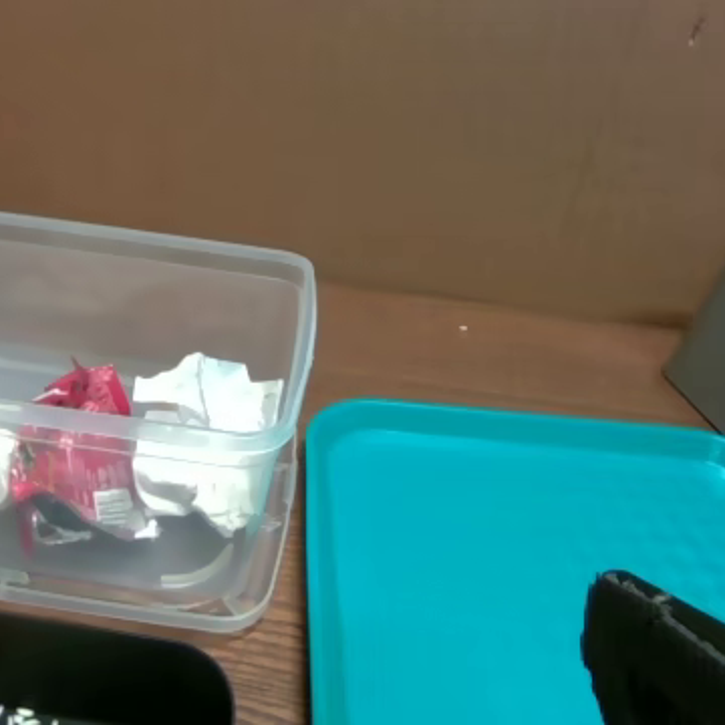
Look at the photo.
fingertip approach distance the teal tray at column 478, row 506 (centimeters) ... 22.3
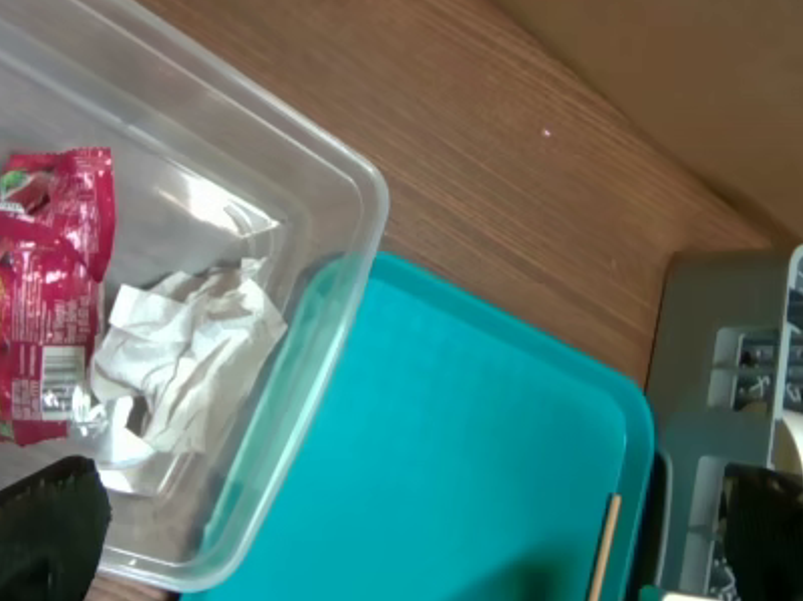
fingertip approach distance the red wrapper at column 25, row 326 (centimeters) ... 17.3
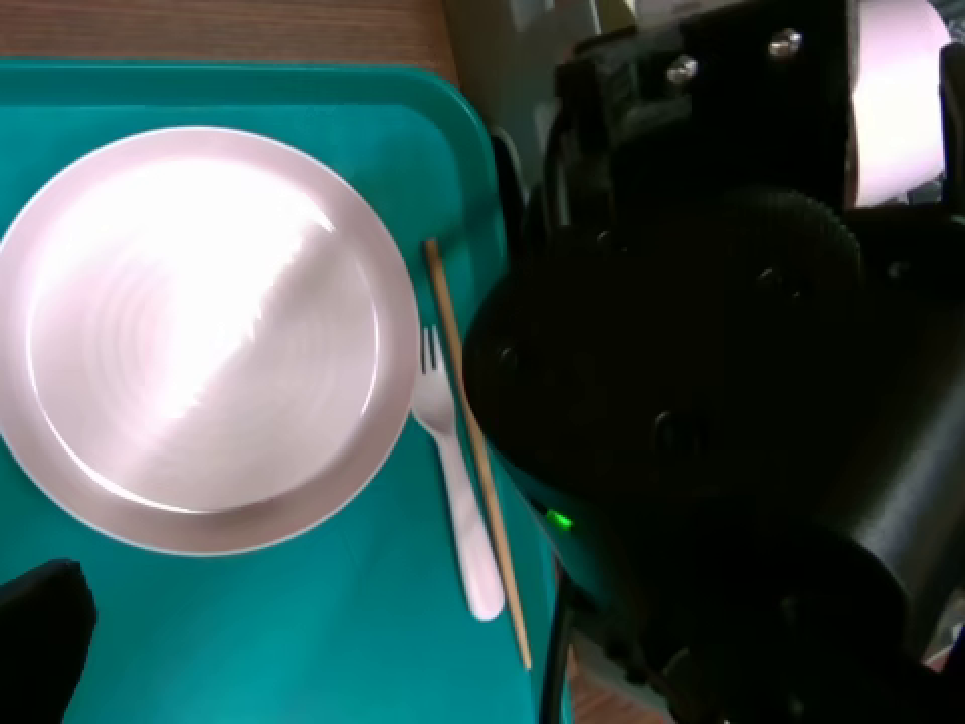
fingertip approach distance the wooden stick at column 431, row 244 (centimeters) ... 26.1
